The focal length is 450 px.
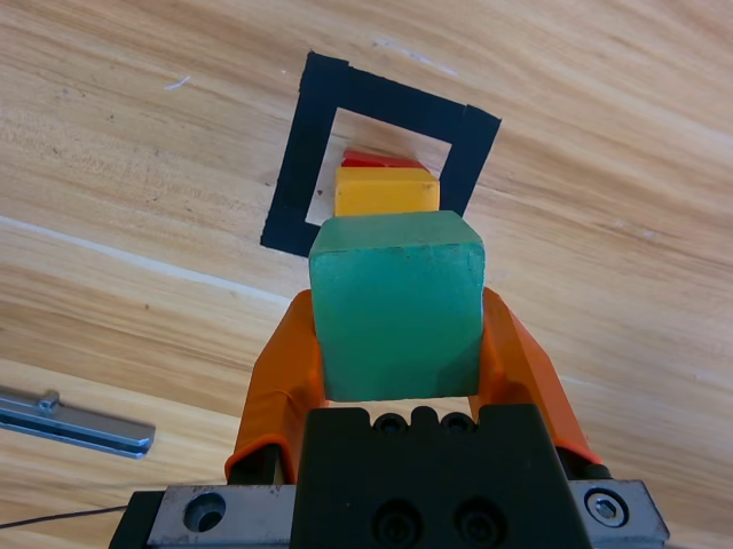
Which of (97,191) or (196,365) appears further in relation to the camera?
(196,365)

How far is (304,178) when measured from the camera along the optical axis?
9.46 inches

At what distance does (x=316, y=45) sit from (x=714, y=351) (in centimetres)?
30.0

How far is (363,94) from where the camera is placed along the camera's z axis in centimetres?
22.6

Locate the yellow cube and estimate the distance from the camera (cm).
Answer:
(387,192), 16.2 cm

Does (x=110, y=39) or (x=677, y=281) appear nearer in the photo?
(x=110, y=39)

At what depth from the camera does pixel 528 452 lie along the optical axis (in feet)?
0.24

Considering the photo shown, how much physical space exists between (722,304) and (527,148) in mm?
161

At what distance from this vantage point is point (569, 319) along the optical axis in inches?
10.74

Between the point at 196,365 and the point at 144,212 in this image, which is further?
the point at 196,365

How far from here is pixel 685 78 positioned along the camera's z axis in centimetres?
22.6

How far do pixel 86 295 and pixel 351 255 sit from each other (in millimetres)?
221

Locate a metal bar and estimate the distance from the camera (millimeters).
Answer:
(69,416), 279 millimeters

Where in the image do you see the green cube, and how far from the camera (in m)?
(397,303), 0.113 m

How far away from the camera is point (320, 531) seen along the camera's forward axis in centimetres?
6.2

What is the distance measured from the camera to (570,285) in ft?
0.87

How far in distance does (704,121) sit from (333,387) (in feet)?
0.80

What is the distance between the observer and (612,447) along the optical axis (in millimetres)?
309

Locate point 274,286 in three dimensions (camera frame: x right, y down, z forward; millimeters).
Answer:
(-53, 5, 261)

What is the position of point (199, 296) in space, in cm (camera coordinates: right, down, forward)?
(-9.7, 1.1, 26.3)
